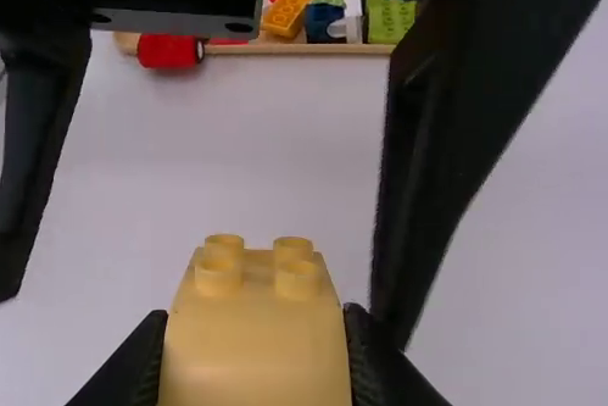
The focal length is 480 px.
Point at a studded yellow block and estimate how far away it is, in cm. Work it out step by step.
Location: (256, 378)
Edges: (165, 340), (345, 340)
Apparent span = 345 − 165 = 180 px
True span ≈ 3.1 cm
Distance from the camera = focal length × true span / apparent span = 480 × 3.1 / 180 = 8.3 cm
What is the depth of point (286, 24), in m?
0.47
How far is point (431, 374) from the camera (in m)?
0.28
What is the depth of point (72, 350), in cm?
31.3
